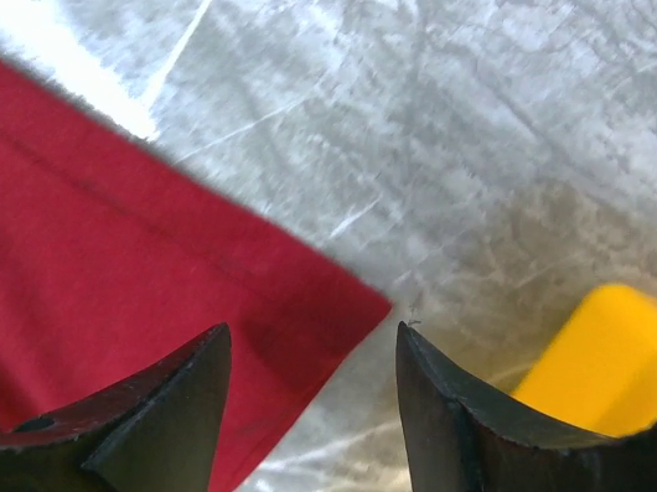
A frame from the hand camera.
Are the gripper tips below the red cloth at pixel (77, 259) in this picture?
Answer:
yes
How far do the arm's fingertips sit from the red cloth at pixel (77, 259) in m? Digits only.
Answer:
0.078
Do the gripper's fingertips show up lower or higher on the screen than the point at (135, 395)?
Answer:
higher
